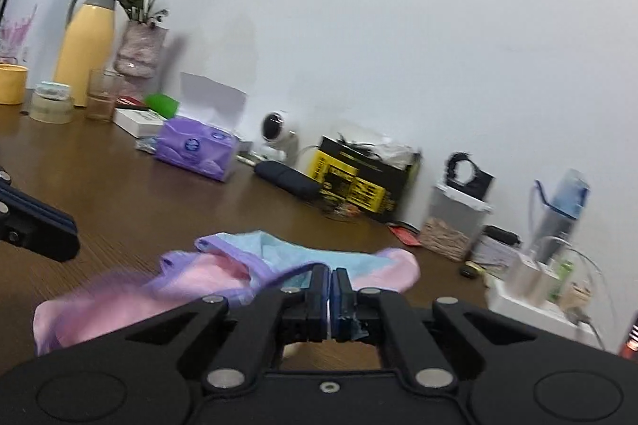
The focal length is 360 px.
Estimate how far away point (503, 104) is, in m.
0.639
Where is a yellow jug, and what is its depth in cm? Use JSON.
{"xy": [86, 48], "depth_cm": 63.4}
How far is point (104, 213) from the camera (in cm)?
34.4
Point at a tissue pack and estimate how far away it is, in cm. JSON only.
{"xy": [193, 146], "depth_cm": 55.5}
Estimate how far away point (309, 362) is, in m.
0.262
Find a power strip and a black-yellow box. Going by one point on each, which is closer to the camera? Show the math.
Power strip: at (546, 317), depth ≈ 43.3 cm
Black-yellow box: at (351, 176), depth ≈ 68.7 cm
Depths: 43.3 < 68.7
Closer to the camera: power strip
